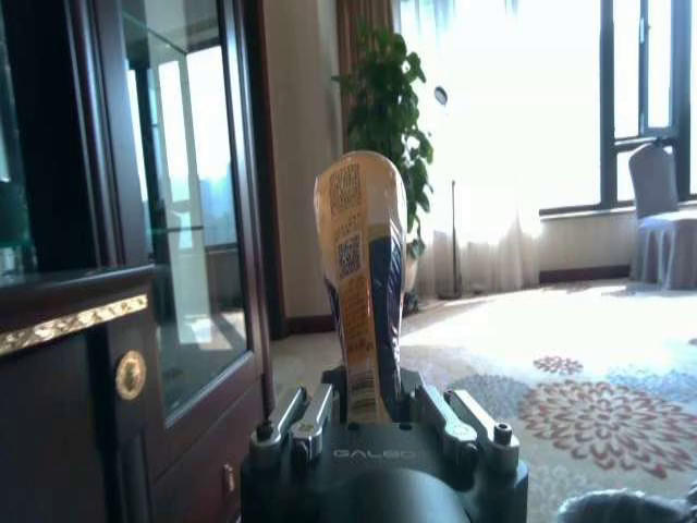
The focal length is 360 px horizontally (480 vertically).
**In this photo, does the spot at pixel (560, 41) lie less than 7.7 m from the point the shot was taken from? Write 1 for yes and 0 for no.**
1

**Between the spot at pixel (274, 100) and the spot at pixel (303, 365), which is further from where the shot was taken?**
the spot at pixel (274, 100)

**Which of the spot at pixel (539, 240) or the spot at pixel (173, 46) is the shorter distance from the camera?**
the spot at pixel (173, 46)

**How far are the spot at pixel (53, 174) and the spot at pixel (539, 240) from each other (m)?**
approx. 3.54 m

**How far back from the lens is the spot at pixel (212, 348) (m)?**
approx. 0.89 m

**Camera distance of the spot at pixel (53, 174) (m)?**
approx. 0.57 m

